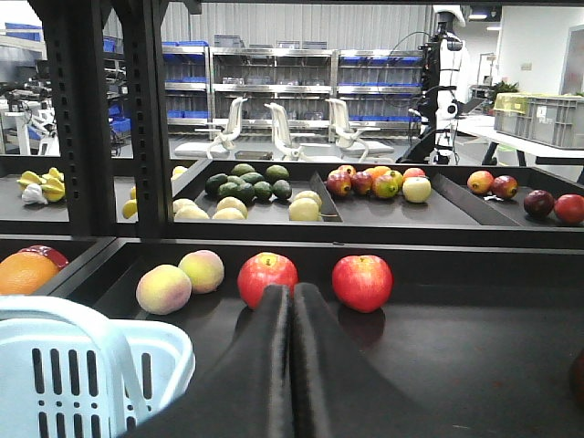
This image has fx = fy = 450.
wrist cam: the pale blue-white slotted plastic basket above or below the jaws' center line, how far Down 20.2 cm.
Should the jaws be shifted right to match up with the pale blue-white slotted plastic basket? (Y/N) N.
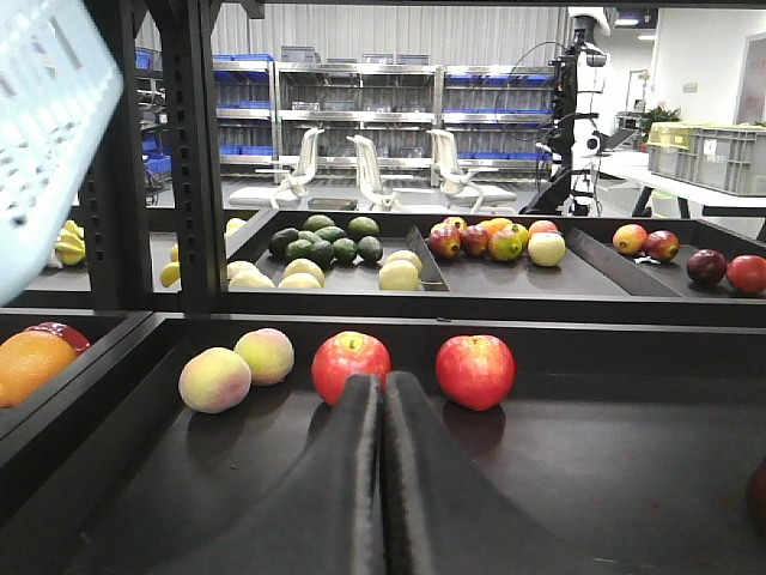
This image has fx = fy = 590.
wrist cam: the pale blue-white slotted plastic basket above or below the jaws' center line, how far Up 4.8 cm.
Should the jaws be shifted right to match up with the pale blue-white slotted plastic basket? (Y/N) N.
